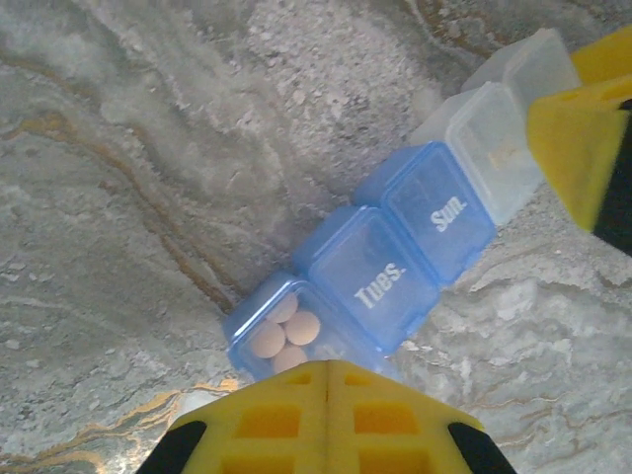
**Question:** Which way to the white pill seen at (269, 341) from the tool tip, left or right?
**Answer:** left

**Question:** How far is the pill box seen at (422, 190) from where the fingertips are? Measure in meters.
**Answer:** 0.060

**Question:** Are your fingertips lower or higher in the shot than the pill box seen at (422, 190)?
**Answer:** lower

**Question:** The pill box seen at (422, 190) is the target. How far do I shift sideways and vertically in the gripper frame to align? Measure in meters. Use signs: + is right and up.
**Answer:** [0.028, 0.035]

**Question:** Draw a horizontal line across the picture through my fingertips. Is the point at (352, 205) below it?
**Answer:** no

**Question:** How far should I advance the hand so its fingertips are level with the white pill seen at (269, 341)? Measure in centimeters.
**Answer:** 0.9

